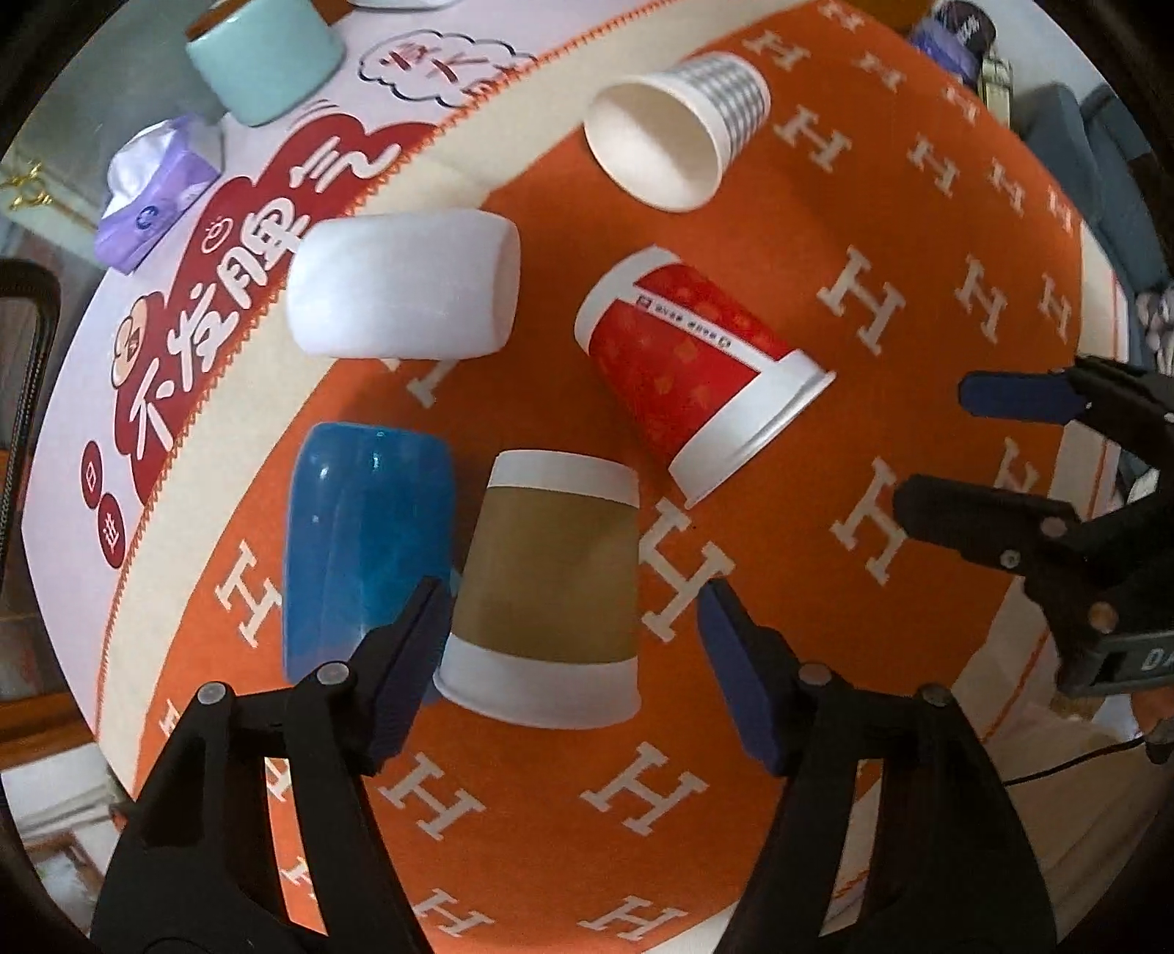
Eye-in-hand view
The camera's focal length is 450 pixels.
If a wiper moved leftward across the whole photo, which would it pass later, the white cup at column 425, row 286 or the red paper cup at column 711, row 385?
the white cup
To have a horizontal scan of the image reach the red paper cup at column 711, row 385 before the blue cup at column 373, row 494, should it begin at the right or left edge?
right
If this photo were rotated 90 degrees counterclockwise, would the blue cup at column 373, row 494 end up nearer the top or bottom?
bottom
